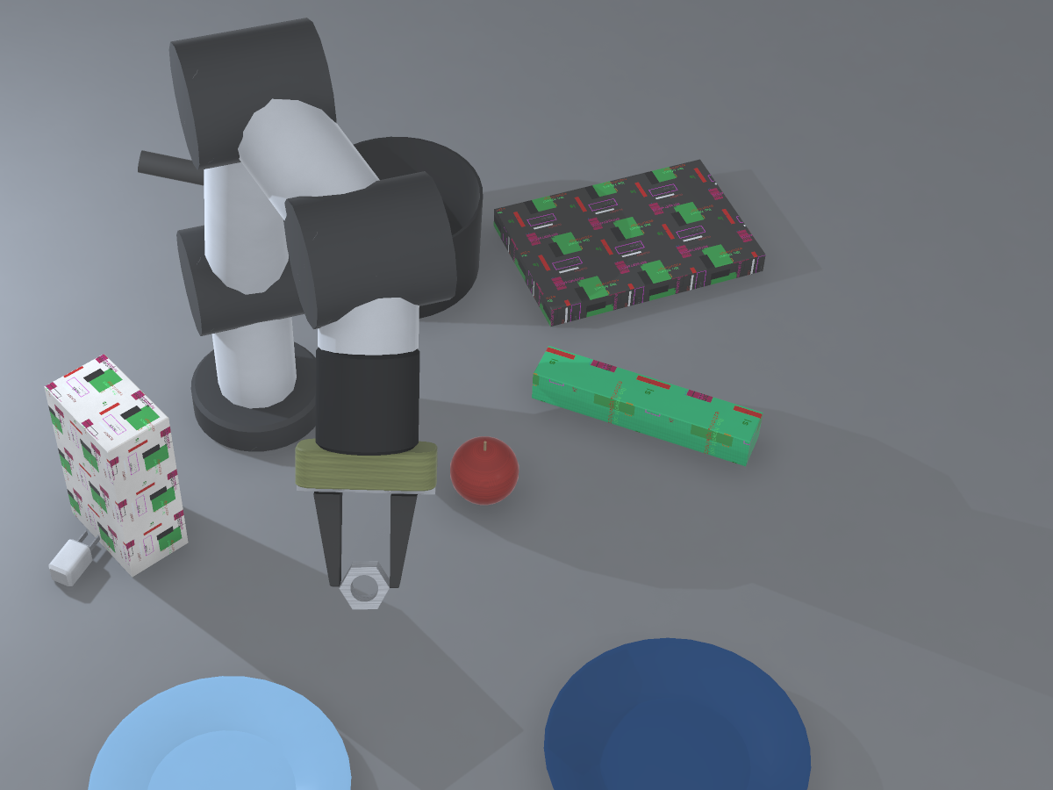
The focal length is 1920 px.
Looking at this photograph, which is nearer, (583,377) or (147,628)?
(147,628)

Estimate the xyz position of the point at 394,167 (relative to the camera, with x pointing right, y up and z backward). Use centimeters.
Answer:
(-13.5, 23.3, -196.0)

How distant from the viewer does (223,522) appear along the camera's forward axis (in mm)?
1715

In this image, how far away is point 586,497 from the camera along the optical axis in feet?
5.739

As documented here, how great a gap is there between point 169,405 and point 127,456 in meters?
0.243

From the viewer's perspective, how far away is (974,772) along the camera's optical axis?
1566mm

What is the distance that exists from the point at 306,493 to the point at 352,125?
0.521 metres

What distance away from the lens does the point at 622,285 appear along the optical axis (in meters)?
1.902

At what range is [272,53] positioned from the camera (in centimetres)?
137.0

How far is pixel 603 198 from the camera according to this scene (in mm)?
1988

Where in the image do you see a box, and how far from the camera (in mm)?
(647, 405), 1780 mm

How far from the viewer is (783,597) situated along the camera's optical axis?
66.14 inches

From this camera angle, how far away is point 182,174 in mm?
1863

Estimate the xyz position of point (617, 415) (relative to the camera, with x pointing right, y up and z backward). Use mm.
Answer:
(85, -19, -1799)

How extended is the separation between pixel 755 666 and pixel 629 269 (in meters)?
0.483

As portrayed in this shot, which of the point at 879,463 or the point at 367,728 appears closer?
the point at 367,728

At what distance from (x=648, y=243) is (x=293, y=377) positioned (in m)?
0.403

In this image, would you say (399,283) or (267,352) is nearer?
(399,283)
